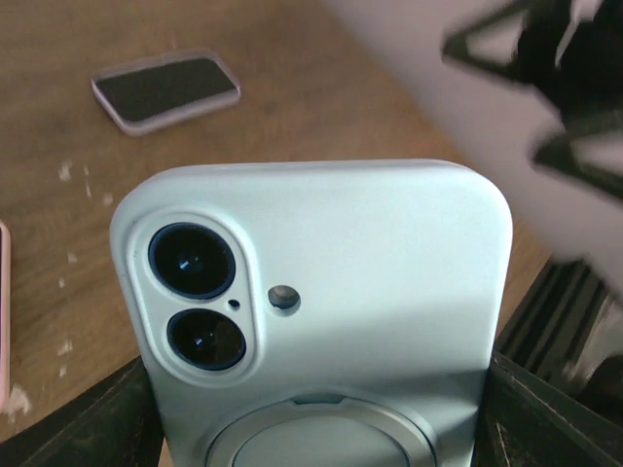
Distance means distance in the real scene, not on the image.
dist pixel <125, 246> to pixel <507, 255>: 7.1 centimeters.
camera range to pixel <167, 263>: 7.1 centimeters.
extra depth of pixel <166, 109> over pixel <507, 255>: 34.1 centimeters.
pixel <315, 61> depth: 57.0 centimeters.
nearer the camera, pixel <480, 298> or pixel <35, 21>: Pixel <480, 298>.
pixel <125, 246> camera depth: 6.9 centimeters.
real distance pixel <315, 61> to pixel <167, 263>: 56.7 centimeters.
